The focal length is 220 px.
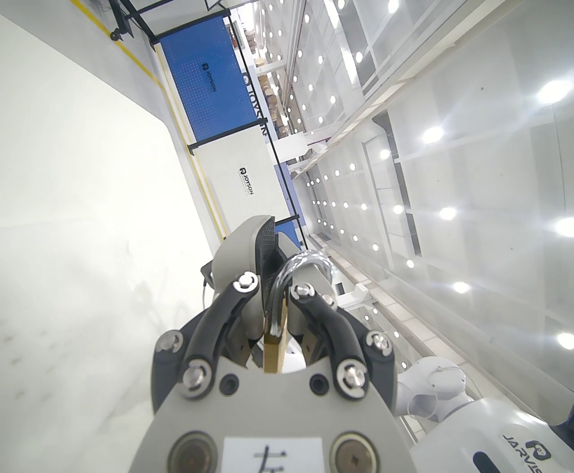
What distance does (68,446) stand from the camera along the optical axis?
153 millimetres

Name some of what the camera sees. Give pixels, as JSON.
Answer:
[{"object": "shackle", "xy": [306, 263]}]

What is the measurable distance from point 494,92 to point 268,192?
18.926 ft

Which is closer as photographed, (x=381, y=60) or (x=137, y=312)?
(x=137, y=312)

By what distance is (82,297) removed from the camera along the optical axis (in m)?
0.21

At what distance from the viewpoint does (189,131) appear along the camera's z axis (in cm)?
287.6

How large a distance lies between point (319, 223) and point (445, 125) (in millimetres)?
5390

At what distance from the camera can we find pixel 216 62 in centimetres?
269.7

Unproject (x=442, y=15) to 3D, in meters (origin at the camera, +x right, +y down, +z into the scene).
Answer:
(3.548, -4.790, 4.053)

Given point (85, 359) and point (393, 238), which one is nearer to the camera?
point (85, 359)

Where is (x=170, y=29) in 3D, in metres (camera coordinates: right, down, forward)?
(-1.399, -2.670, 2.563)

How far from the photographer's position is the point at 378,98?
6299 mm

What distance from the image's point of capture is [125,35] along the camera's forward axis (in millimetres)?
1893

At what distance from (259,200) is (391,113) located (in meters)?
6.35

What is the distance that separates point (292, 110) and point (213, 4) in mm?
7236

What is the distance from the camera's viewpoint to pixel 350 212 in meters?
9.56

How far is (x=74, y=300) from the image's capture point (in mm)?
205

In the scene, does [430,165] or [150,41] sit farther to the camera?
[430,165]
